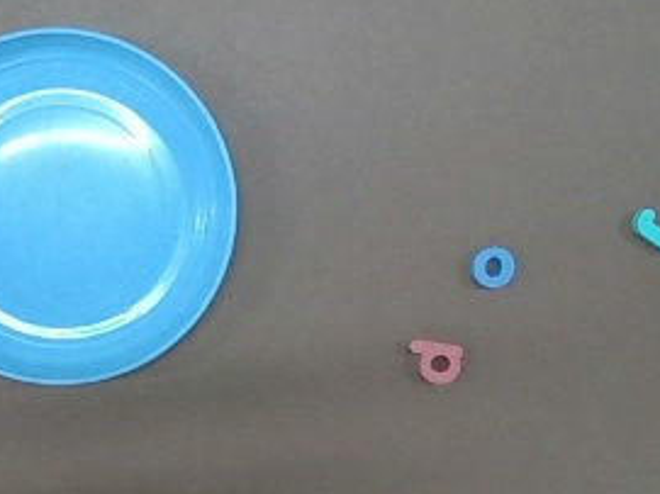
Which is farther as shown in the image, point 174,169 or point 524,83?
point 524,83

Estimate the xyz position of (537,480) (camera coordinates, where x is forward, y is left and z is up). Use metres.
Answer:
(0.597, -0.125, -0.144)

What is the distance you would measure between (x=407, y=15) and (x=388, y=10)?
1.2 centimetres

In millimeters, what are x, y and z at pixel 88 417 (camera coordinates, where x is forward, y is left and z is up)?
(542, 143, -101)

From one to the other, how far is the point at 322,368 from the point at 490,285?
111 mm

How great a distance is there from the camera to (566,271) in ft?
1.941

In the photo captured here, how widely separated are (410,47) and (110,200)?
7.66 inches

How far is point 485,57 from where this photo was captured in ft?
1.883

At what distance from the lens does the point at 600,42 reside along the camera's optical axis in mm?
587

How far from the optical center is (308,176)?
558 mm

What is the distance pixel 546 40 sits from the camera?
0.580 meters

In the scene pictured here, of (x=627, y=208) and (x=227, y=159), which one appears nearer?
(x=227, y=159)

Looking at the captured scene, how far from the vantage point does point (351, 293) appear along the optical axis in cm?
56.7

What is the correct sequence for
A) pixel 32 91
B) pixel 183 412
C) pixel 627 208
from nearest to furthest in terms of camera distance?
pixel 32 91 → pixel 183 412 → pixel 627 208

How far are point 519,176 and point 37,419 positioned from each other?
31.9cm

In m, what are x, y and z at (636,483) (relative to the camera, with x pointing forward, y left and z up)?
(0.609, -0.187, -0.147)

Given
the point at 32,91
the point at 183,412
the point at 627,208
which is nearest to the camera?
the point at 32,91

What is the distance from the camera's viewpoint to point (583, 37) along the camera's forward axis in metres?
0.584

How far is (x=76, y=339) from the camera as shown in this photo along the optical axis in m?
0.528

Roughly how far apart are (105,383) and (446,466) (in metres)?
0.213

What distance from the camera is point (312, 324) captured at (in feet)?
1.851

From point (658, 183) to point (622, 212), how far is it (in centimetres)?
2.8
